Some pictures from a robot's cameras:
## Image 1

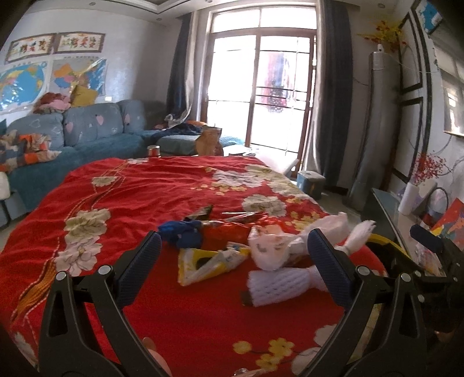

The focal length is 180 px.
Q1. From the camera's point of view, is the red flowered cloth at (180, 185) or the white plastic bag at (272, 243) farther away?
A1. The red flowered cloth is more distant.

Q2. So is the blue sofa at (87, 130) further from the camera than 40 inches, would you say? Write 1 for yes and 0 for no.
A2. 1

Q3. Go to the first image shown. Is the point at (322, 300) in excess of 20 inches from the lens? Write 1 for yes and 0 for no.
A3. 0

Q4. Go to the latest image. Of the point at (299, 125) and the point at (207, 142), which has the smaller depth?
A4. The point at (207, 142) is in front.

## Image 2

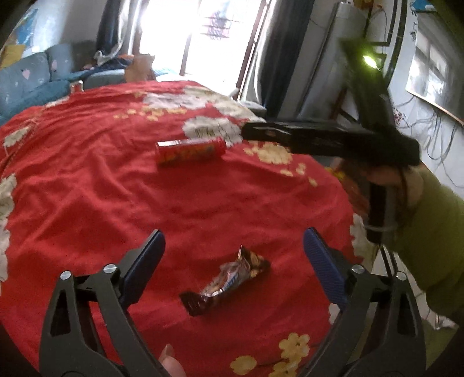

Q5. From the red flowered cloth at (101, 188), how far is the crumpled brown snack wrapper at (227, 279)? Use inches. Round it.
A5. It comes to 6 inches.

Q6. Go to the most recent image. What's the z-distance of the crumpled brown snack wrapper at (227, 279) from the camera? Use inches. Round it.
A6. I'd say 5 inches.

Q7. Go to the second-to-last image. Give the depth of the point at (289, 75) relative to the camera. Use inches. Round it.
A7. It's roughly 81 inches from the lens.

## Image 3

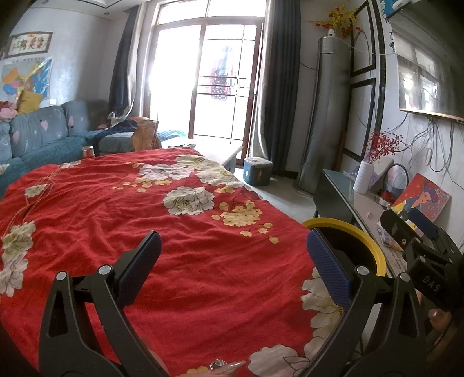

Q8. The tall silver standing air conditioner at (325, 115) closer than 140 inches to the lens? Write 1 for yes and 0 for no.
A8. 1

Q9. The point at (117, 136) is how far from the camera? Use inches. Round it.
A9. 60 inches or so.

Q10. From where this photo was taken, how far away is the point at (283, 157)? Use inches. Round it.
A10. Looks like 82 inches.

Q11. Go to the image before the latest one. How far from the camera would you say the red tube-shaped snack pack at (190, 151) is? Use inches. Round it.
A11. Looks like 9 inches.

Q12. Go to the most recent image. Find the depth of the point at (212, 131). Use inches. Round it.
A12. I'd estimate 97 inches.

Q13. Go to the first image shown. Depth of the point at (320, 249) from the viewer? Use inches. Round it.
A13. 3 inches or so.

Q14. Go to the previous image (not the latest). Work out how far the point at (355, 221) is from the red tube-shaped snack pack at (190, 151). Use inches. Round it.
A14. I get 10 inches.

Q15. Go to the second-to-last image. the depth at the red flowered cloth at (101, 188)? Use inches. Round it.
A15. About 6 inches from the camera.

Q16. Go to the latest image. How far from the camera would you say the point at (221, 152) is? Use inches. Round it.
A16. Roughly 56 inches from the viewpoint.

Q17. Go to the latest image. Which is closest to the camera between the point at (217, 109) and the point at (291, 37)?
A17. I'd say the point at (291, 37).

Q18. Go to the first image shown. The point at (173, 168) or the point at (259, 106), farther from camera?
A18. The point at (259, 106) is deeper.

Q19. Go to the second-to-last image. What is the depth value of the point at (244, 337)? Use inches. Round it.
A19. Close to 4 inches.

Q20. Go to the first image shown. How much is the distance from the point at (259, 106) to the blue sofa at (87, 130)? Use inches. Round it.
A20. About 95 inches, straight-line.

